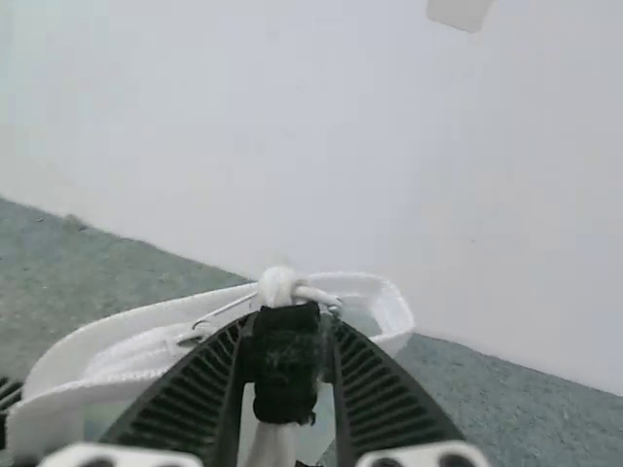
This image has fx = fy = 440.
Which is the more faraway one, the surface at (x=551, y=99) or the surface at (x=301, y=68)? Answer: the surface at (x=301, y=68)
The surface at (x=551, y=99) and the surface at (x=245, y=87): distance? No need to be exact. Spell it out. Answer: three hundred five millimetres
Which one's nearer, the surface at (x=121, y=427) or the surface at (x=245, y=87)? Answer: the surface at (x=121, y=427)
So how far is the surface at (x=571, y=197) from the surface at (x=63, y=65)? No need to be exact. Spell it out. Answer: five hundred seventy-five millimetres
For my depth test, please say which of the surface at (x=63, y=65) and the surface at (x=571, y=197) is the farther object. Answer: the surface at (x=63, y=65)
